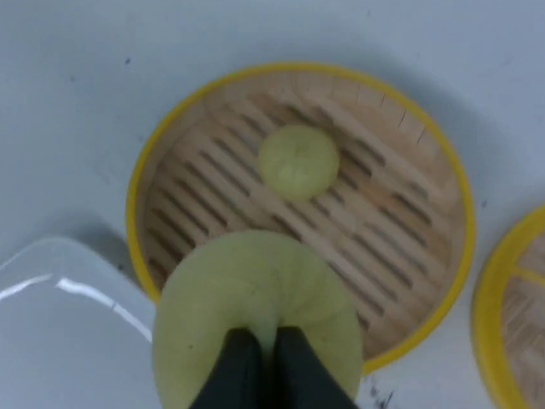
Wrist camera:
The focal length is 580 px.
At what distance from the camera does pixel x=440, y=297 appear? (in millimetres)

roughly 372 millimetres

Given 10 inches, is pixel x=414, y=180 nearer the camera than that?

nope

